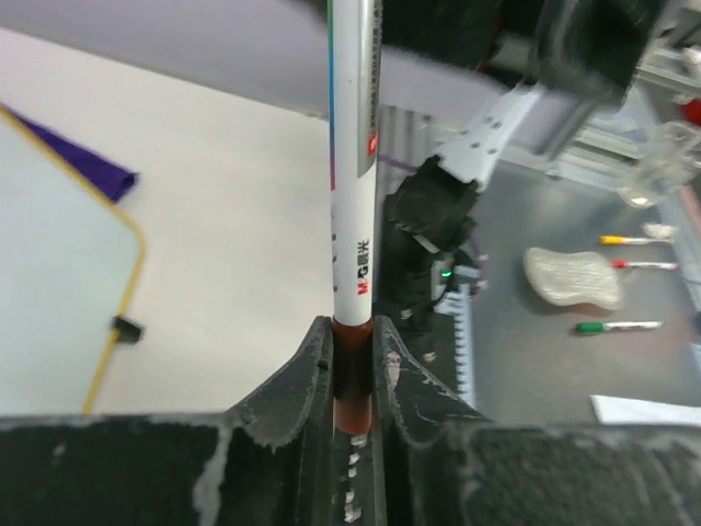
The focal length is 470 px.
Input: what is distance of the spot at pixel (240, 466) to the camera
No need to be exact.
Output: 0.03 metres
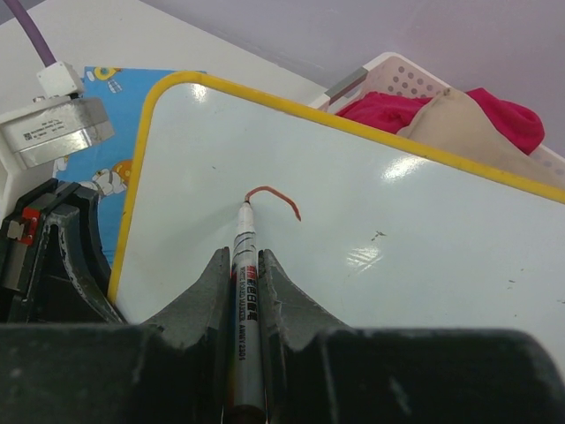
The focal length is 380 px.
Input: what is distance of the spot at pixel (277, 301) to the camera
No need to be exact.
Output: 0.09 metres
